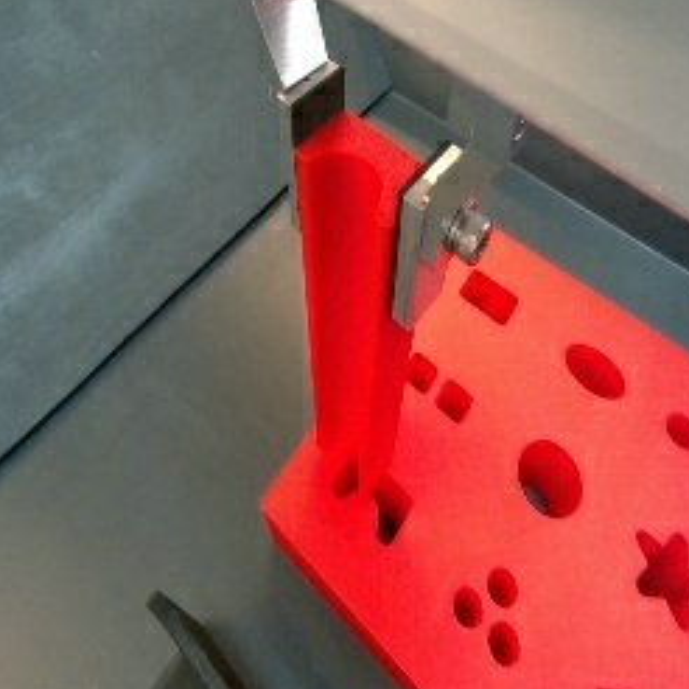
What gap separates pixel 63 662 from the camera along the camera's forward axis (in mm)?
252

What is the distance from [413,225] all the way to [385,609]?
0.540 feet

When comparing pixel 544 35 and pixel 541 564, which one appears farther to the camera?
pixel 541 564

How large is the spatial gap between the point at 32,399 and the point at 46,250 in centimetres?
8.3

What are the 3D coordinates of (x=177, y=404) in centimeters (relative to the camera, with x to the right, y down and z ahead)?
(-12.4, 3.4, 32.2)

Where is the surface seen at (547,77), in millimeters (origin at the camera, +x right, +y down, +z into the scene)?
(33, -33, 70)

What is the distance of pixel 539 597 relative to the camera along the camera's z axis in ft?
0.720

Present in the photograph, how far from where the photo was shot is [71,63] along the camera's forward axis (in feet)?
1.087

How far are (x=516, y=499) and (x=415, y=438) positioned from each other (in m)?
0.060

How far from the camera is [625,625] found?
21.4 cm

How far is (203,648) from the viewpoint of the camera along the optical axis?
20.7 centimetres

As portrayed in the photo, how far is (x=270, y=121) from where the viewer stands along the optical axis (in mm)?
410

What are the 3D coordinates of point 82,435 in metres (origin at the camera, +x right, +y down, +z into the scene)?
(-0.190, 0.050, 0.313)

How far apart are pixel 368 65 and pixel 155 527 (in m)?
0.397

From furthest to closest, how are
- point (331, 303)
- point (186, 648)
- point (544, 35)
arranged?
1. point (186, 648)
2. point (331, 303)
3. point (544, 35)

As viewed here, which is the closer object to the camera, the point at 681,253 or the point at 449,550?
the point at 449,550

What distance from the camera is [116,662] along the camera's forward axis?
0.252 meters

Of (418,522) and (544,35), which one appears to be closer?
(544,35)

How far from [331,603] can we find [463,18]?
0.790 feet

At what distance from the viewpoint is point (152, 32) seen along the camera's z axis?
36.1cm

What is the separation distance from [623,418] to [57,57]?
0.438m

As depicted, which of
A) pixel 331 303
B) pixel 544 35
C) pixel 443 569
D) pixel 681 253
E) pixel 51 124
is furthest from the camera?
pixel 681 253

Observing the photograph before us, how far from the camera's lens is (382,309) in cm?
13.6
